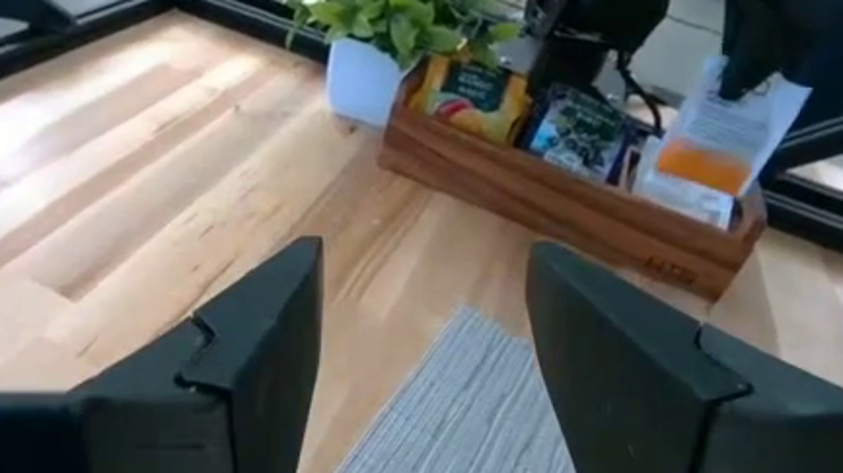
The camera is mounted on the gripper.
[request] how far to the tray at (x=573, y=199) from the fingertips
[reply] 12.7 inches.
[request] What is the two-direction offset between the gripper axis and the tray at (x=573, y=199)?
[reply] 4.5 inches right; 4.2 inches down.
